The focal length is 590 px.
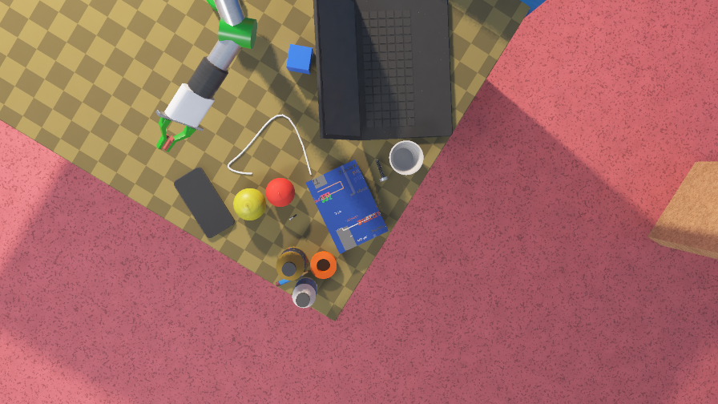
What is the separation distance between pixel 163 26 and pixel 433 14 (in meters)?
0.62

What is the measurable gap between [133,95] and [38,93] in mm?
216

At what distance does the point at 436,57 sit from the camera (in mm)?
1367

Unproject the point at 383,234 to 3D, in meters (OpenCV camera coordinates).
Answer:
(0.058, 0.077, 1.400)

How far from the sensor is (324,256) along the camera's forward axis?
4.527 feet

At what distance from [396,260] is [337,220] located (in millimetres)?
886

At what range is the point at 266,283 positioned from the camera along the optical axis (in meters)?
2.20

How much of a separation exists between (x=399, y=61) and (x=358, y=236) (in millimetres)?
415

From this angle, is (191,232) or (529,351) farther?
(529,351)

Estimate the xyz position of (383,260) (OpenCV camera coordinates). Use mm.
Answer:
(91, 216, 2208)

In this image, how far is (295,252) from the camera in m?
1.31

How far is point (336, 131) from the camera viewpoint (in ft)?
4.10

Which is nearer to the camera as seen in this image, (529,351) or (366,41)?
(366,41)

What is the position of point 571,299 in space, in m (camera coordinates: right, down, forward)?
(0.804, 0.368, 2.239)

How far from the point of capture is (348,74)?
1309 millimetres

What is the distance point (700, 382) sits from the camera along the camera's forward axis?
227.4 centimetres

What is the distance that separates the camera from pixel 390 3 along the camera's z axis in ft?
4.45

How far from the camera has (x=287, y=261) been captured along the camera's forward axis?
4.208ft

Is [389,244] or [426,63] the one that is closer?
[426,63]

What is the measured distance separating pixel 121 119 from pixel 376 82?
59.3cm

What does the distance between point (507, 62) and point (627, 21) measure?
1.541ft
